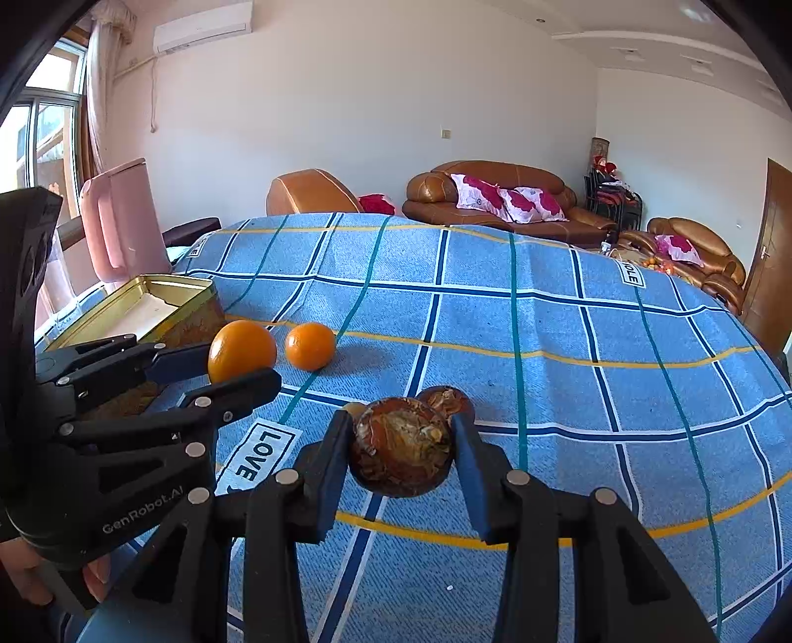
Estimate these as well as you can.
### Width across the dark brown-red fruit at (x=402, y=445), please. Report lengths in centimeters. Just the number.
3.5

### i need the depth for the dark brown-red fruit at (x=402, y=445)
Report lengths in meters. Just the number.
0.099

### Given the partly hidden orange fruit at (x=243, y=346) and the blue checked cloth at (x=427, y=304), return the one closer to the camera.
partly hidden orange fruit

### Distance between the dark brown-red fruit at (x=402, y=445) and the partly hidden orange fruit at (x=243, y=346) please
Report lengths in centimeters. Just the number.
9.2

